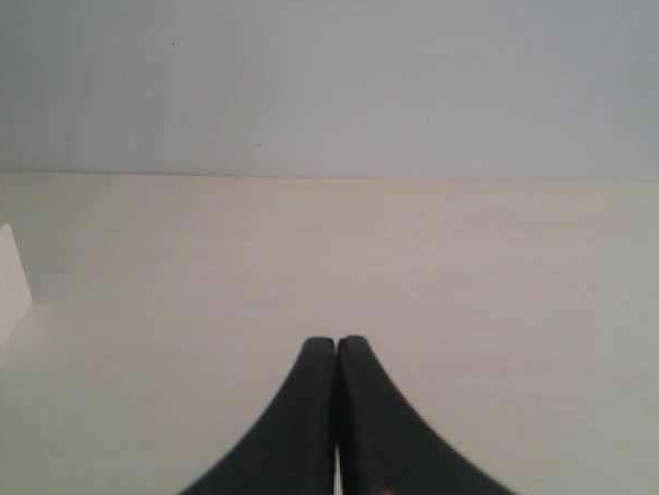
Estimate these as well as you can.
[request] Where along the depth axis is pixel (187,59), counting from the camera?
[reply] The photo places pixel (187,59) at a depth of 623 mm.
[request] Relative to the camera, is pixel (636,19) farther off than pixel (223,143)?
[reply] no
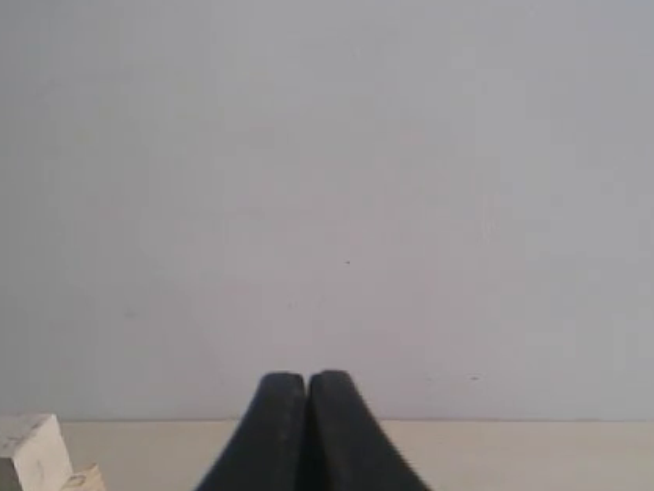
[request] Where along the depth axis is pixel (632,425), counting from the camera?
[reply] The photo places pixel (632,425) at a depth of 659 mm.
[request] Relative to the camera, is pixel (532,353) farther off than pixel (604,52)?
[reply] yes
